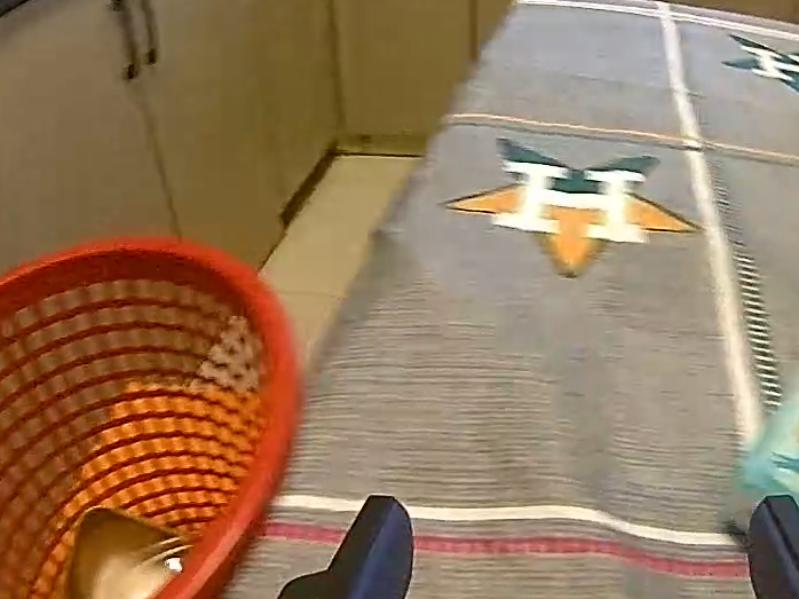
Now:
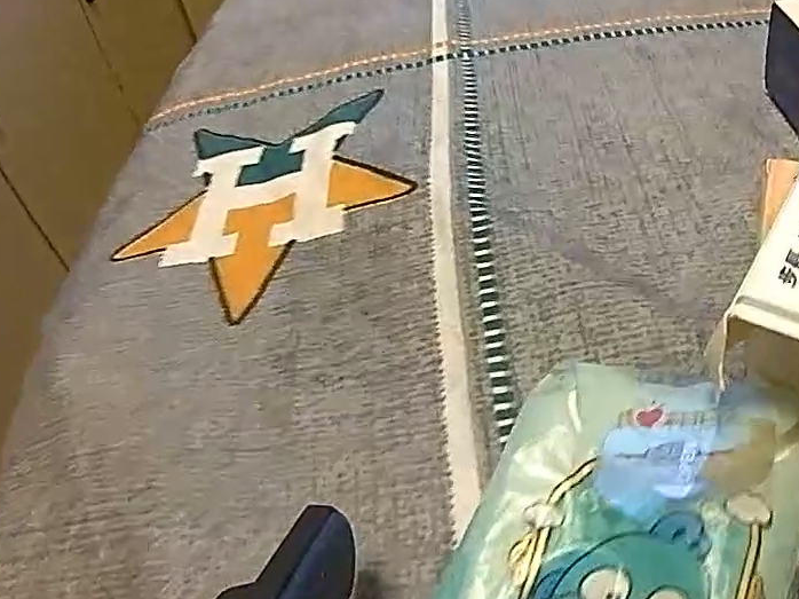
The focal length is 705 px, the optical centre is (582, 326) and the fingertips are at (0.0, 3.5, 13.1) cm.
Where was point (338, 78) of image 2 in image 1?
[613, 137]
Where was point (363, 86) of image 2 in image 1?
[636, 150]
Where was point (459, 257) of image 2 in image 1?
[732, 279]
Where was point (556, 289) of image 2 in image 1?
[795, 313]
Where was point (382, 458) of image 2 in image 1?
[694, 379]
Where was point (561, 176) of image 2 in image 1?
[790, 250]
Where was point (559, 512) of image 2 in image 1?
out of view
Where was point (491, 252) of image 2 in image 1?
[754, 282]
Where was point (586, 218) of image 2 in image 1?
out of view
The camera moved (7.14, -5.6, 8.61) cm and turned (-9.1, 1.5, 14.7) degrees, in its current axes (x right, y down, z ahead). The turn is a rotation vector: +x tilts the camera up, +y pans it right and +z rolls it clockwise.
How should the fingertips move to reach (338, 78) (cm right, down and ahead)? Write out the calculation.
Same point in image 1: (613, 137)
Lens distortion: too large to triangulate
Depth ≈ 25.0 cm
Right of the camera ≈ -9.5 cm
Down from the camera ≈ -9.6 cm
Offset = (right, down, depth) − fingertips = (-9.5, -9.6, 25.0) − (0.0, 3.5, 13.1) = (-9.5, -13.1, 11.9) cm
Between the fingers? no
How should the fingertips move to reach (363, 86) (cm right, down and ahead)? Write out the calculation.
Same point in image 1: (636, 150)
Lens distortion: too large to triangulate
Depth ≈ 24.4 cm
Right of the camera ≈ -8.2 cm
Down from the camera ≈ -9.0 cm
Offset = (right, down, depth) − fingertips = (-8.2, -9.0, 24.4) − (0.0, 3.5, 13.1) = (-8.2, -12.5, 11.3) cm
Between the fingers? no
